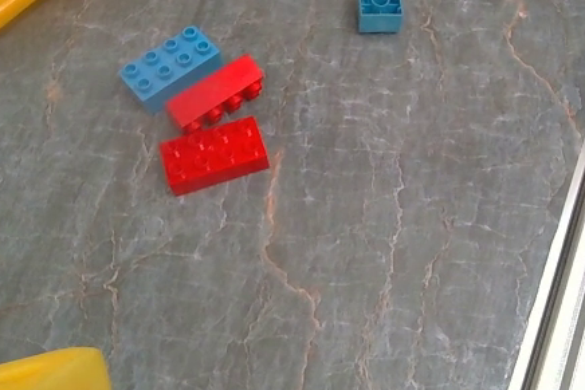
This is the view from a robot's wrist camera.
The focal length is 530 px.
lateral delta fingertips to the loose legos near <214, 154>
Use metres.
left 0.099 m
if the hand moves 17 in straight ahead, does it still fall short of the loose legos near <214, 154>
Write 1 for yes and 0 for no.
0
